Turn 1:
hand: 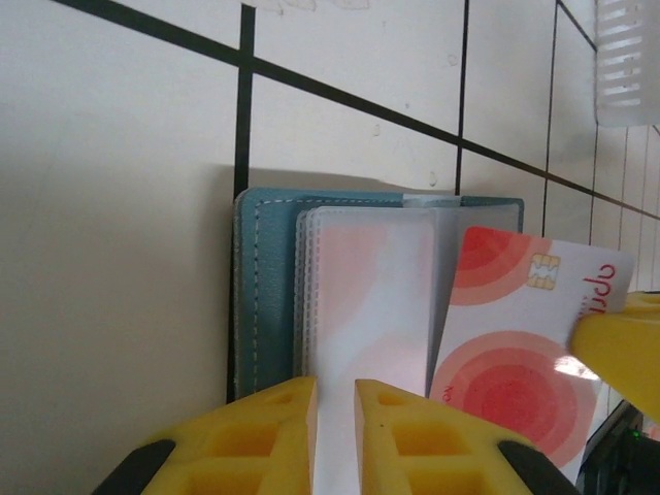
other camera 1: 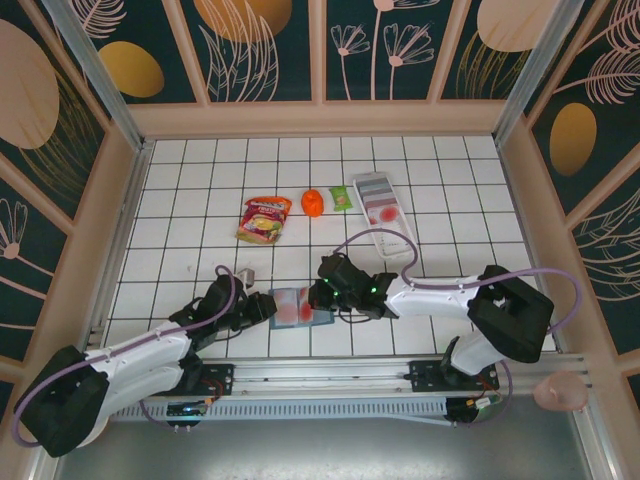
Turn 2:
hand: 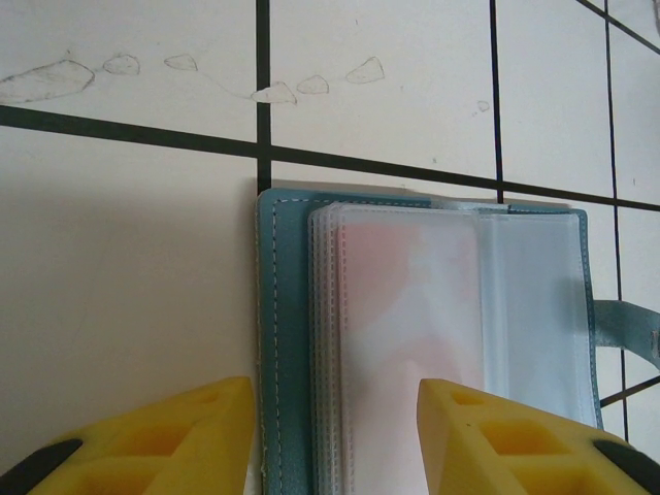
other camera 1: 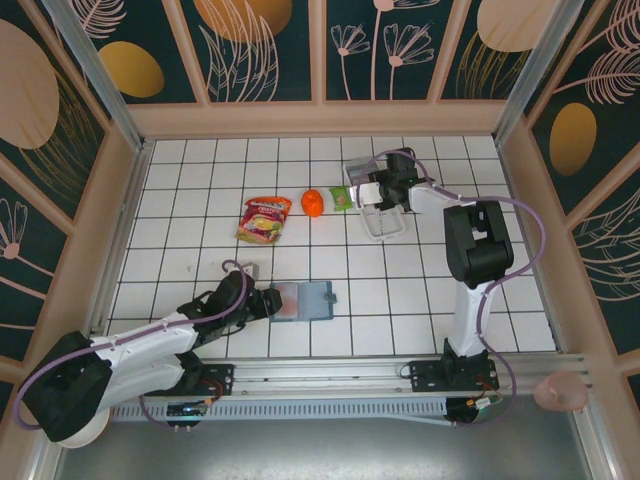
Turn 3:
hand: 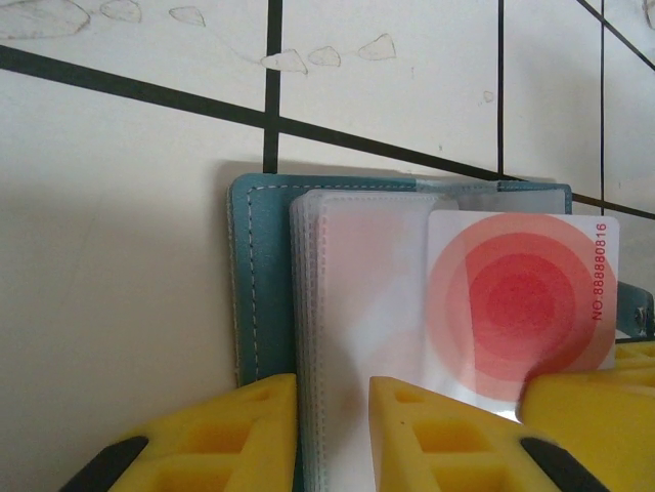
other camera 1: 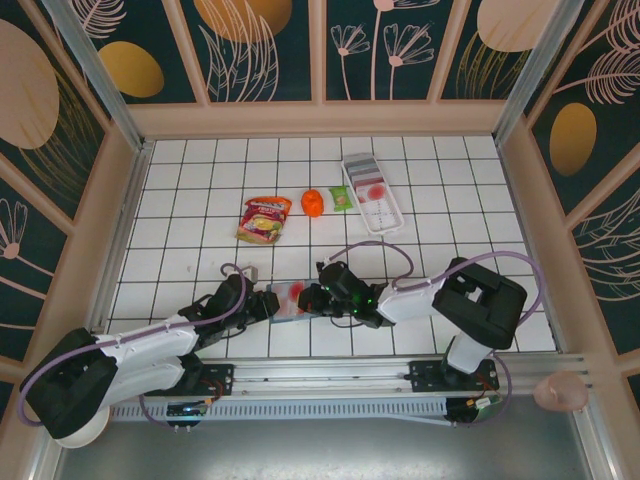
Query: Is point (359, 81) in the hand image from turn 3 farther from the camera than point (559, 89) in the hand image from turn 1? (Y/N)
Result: N
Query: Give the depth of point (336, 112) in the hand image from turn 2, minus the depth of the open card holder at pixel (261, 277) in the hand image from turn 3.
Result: 2.9 centimeters
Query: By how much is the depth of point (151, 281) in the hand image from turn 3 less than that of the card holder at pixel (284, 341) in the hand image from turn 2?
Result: 2.0 centimeters
